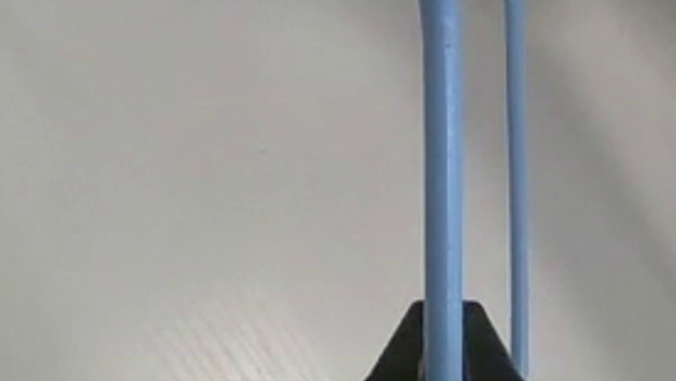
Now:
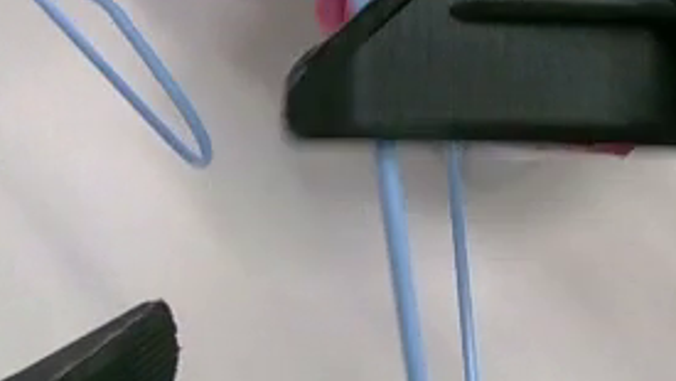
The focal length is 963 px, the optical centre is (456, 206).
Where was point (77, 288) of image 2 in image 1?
out of view
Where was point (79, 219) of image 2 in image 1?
out of view
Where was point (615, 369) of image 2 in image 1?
[600, 199]
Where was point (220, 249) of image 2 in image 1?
out of view
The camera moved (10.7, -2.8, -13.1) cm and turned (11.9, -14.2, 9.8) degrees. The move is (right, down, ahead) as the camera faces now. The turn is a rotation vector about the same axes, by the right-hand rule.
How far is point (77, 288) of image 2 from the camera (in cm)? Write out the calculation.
Same point in image 1: out of view, so can't triangulate
Estimated depth ≈ 55.4 cm
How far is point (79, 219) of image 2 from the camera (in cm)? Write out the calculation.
Same point in image 1: out of view, so can't triangulate
Estimated depth ≈ 57.7 cm
